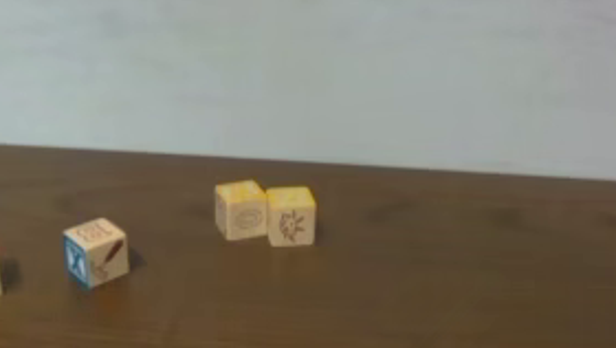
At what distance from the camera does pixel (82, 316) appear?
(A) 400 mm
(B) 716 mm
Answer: A
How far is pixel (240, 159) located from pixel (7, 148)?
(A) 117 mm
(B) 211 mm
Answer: B
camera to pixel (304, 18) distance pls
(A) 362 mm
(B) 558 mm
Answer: B
